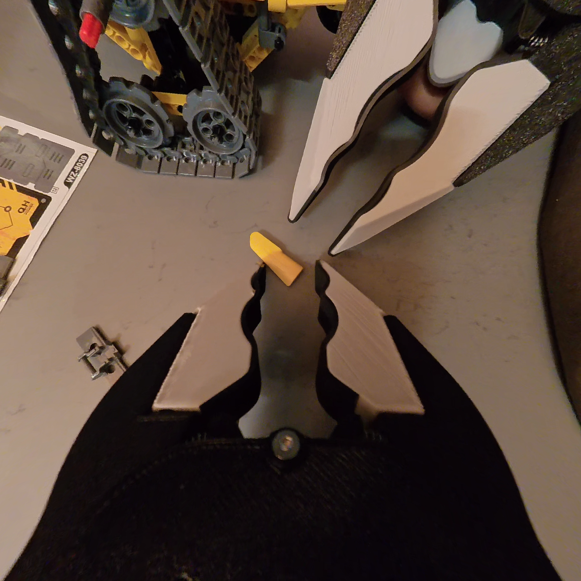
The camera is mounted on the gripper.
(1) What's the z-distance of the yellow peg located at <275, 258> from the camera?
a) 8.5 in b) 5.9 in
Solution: b
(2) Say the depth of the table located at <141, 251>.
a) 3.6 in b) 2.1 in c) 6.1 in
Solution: c
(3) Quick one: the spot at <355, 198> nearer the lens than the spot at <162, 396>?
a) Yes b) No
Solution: b
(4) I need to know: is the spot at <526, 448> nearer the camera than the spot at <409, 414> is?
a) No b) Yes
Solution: a
